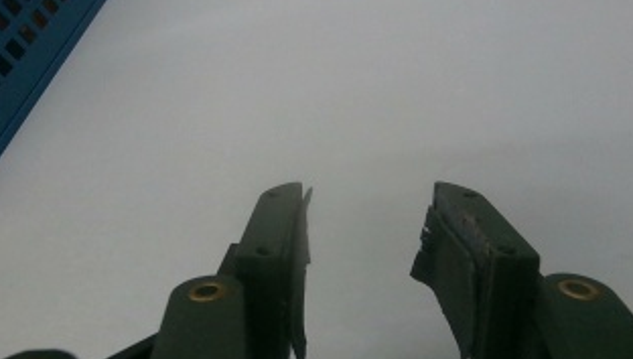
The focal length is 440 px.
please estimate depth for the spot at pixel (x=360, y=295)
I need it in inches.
roughly 6.0 inches
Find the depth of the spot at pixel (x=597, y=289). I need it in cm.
roughly 6.7 centimetres
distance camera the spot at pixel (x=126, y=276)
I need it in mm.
roughly 194 millimetres
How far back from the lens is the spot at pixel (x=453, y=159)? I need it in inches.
roughly 6.7 inches
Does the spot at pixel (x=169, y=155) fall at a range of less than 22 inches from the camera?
yes
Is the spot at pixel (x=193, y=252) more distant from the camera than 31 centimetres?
no
